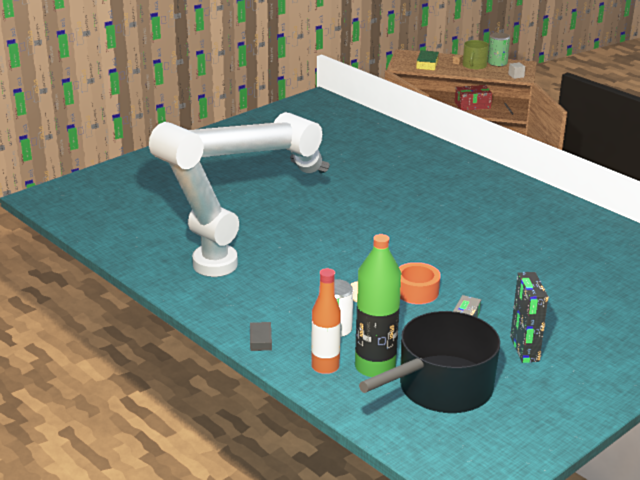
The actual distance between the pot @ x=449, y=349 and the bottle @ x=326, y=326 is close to 0.29 m.
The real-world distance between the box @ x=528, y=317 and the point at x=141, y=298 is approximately 0.89 m.
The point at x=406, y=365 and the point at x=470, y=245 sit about 0.72 m from each other.
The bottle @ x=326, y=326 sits 2.34 m from the camera.
